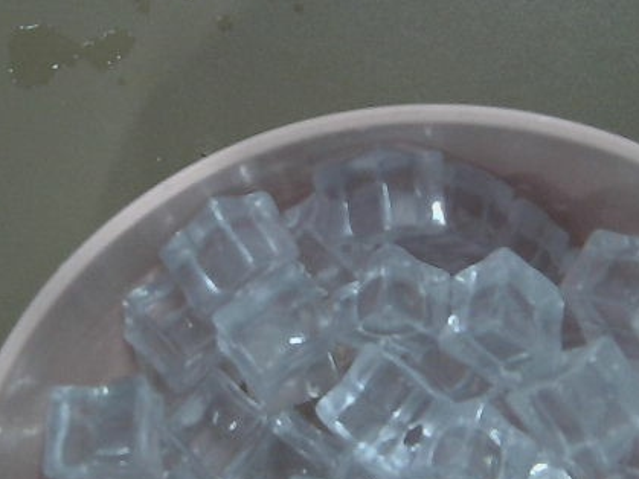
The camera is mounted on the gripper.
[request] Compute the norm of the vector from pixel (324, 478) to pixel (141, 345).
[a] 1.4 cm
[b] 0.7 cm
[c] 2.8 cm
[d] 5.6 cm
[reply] d
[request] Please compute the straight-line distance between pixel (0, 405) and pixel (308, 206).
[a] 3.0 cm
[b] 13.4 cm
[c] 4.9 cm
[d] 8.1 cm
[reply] d
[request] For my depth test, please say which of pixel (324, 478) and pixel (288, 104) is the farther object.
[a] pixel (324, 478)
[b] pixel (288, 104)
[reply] b
